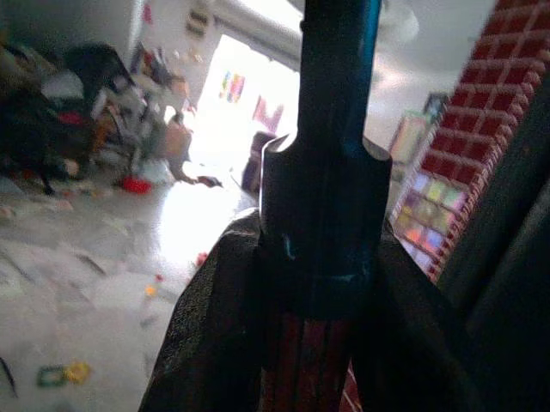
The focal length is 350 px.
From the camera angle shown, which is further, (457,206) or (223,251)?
(457,206)

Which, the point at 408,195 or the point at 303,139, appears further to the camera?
the point at 408,195

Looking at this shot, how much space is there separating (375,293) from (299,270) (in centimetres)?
1.5

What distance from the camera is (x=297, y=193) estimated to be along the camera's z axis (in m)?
0.061

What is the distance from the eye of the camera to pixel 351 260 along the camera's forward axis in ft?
0.205

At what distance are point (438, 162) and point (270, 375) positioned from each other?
83.8cm

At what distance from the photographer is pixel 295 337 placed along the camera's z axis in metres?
0.069

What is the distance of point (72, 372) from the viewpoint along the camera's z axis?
3.619ft

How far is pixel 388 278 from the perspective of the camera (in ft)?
0.207

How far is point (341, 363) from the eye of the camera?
0.070 m

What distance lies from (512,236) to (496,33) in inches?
18.10

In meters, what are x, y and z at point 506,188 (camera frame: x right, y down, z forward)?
(0.462, -0.031, 0.706)

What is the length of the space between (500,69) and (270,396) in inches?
35.26

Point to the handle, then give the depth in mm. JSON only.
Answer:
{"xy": [331, 215], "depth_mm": 60}

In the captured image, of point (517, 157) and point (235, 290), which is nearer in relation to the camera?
point (235, 290)

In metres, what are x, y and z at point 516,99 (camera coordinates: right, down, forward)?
(0.480, -0.209, 0.703)

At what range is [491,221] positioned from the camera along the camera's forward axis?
2.363 feet

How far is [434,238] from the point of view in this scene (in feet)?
2.468
